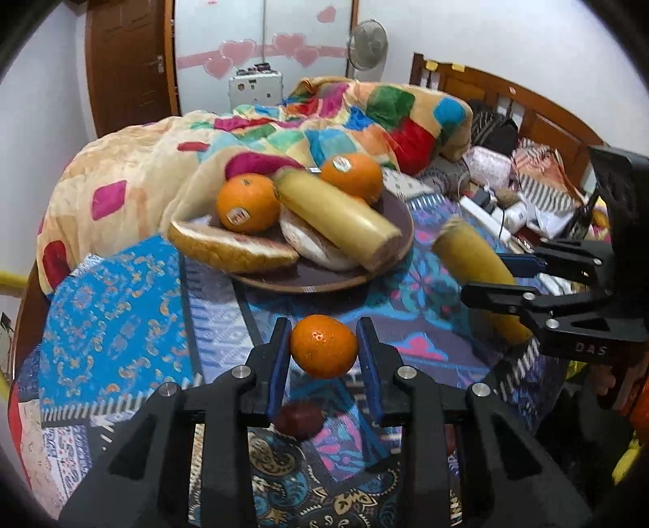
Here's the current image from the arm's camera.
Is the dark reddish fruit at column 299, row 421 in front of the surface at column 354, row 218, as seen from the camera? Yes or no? Yes
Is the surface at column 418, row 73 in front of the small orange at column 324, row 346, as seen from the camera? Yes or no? No
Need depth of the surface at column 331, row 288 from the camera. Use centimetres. It's about 16.0 cm away.
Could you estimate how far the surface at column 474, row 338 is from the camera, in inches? I'd estimate 6.1 in.
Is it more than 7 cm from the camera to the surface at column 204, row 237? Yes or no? Yes
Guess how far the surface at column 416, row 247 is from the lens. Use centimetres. 22.5 cm or so.
